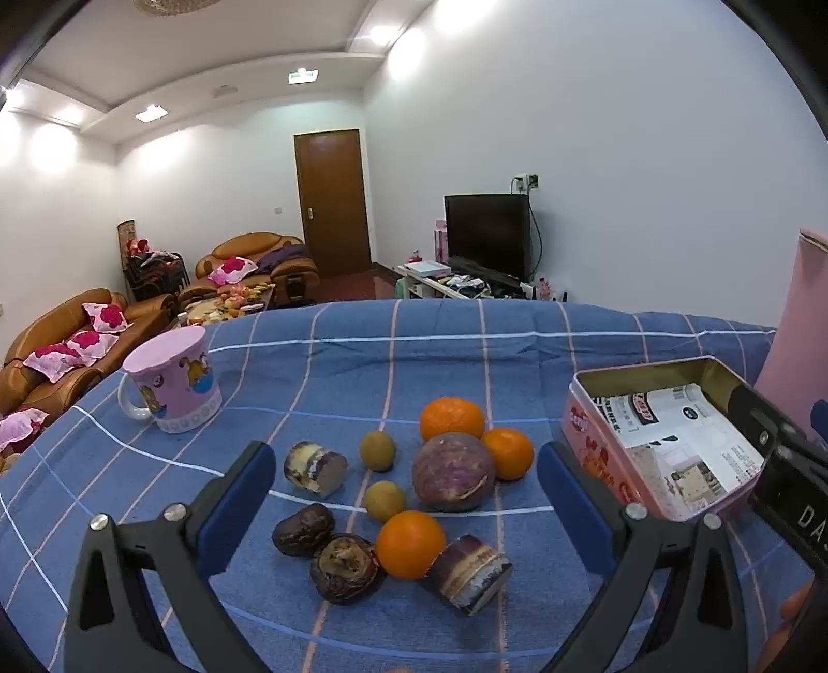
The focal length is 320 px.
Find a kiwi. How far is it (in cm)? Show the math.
Pixel: (378, 449)
Edge pixels: (359, 451), (396, 451)
Apparent size = 396 - 359 = 37 px
True size: about 2.5 cm
Depth = focal length * true size / apparent size = 320 * 2.5 / 37 = 21.6 cm
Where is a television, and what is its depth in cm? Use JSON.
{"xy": [490, 239], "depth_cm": 163.0}
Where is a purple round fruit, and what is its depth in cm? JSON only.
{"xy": [453, 473], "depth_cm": 16.3}
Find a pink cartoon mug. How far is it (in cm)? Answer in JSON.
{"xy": [171, 370], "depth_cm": 23.4}
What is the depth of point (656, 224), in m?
0.828
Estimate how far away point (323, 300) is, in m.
3.366
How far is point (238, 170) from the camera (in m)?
3.182
